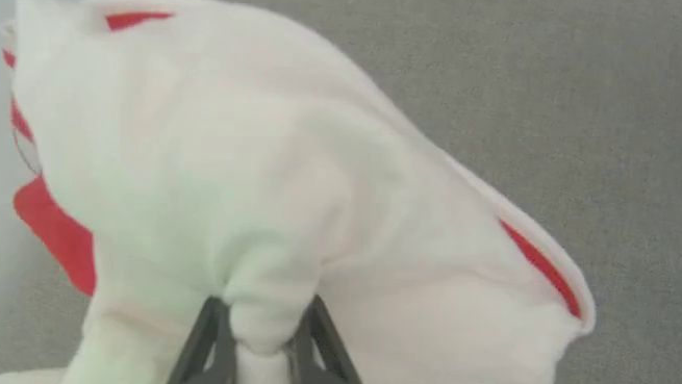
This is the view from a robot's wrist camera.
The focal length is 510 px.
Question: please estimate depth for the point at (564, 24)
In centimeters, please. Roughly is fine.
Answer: 43

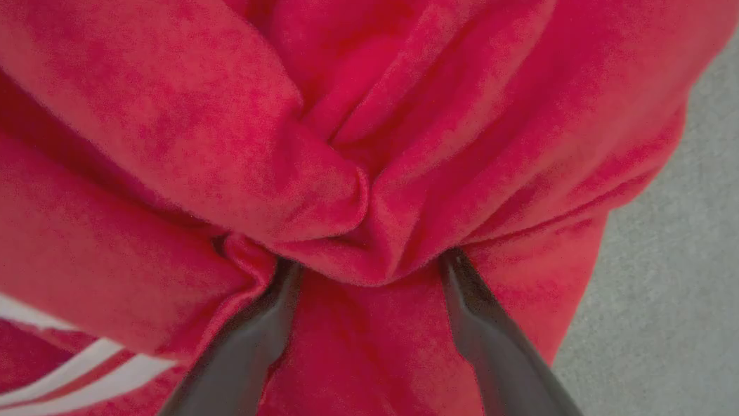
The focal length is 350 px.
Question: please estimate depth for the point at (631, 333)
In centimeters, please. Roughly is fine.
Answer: 13

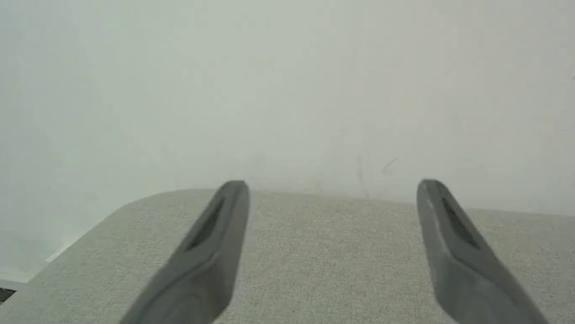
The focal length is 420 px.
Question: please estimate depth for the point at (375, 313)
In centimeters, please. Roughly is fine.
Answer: 28

